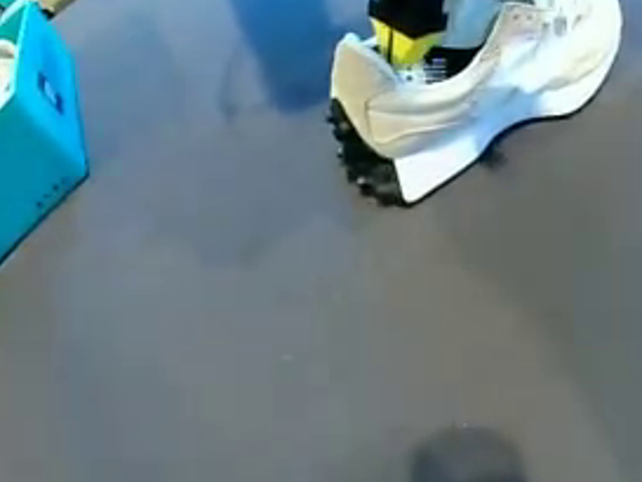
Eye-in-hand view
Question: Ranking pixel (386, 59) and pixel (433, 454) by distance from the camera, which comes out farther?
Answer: Pixel (386, 59)

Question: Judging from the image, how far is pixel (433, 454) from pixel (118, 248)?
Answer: 32.8 cm

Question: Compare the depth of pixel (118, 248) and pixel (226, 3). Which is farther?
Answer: Pixel (226, 3)

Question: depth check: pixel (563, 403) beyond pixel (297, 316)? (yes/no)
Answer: No

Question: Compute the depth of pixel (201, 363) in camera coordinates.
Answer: 34.8 cm

